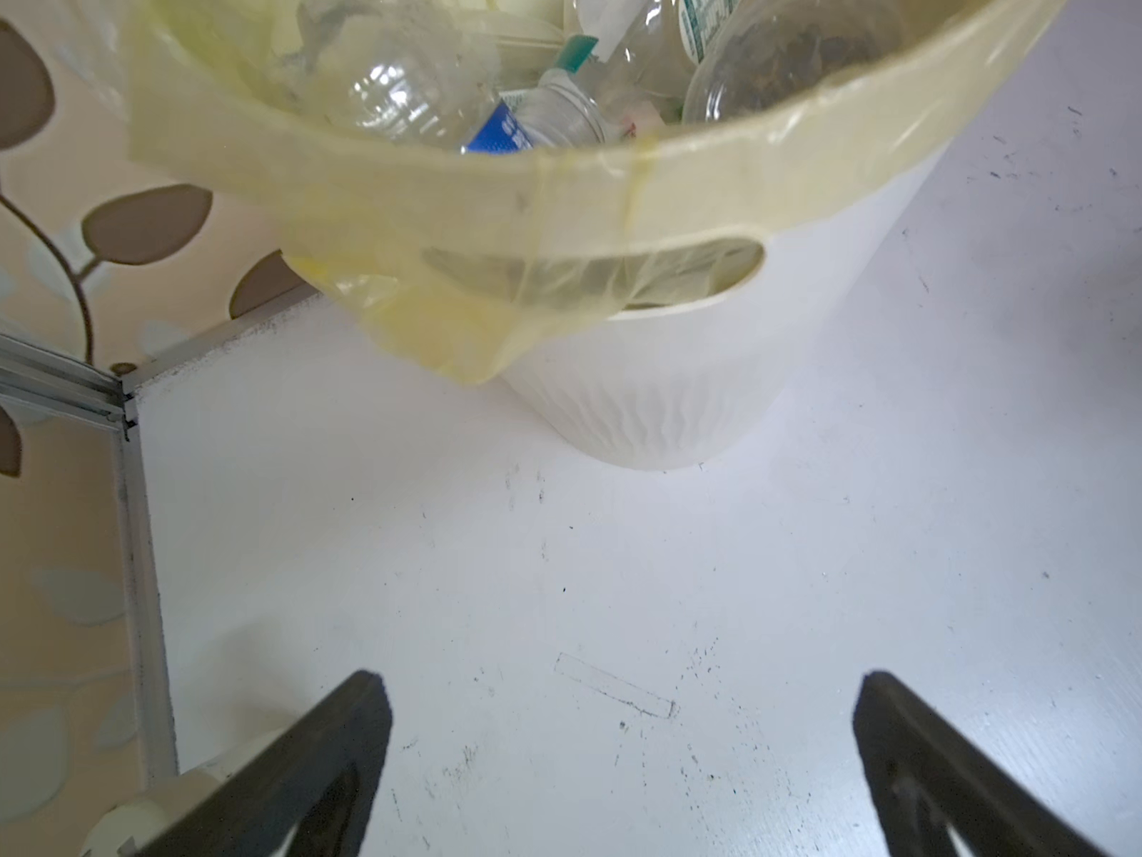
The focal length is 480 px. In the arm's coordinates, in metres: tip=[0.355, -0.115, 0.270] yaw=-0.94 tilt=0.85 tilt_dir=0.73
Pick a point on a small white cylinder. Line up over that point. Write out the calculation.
Small white cylinder: pixel (161, 809)
Going straight down, the gripper lands at: (659, 654)
Error right in the image ≈ -0.248 m
Error up in the image ≈ -0.062 m
Image right, in the arm's axes = (cos(yaw), sin(yaw)) = (cos(-0.94), sin(-0.94)) = (0.590, -0.808)
Image up, in the arm's axes = (-sin(yaw), cos(yaw)) = (0.808, 0.590)
Move = error right × image right + error up × image up = -0.248 × (0.590, -0.808) + (-0.062) × (0.808, 0.590) = (-0.196, 0.164) m
Target = tip + move = (0.355, -0.115) + (-0.196, 0.164) = (0.159, 0.049) m
Length of the move = √((-0.196)² + 0.164²) = 0.256 m
Already lined up (within 0.02 m)? 0.256 ≥ 0.02, so no
